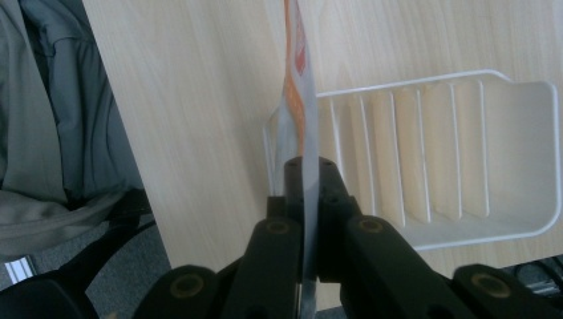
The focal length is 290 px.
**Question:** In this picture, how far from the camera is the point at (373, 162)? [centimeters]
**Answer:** 31.4

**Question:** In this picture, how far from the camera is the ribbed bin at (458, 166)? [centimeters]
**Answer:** 27.0

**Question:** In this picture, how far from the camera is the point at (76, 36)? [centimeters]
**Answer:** 34.3

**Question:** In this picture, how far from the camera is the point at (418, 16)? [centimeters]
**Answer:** 30.2

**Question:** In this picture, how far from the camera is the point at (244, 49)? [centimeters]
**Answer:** 31.1

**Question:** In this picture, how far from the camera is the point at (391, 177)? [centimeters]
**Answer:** 30.2

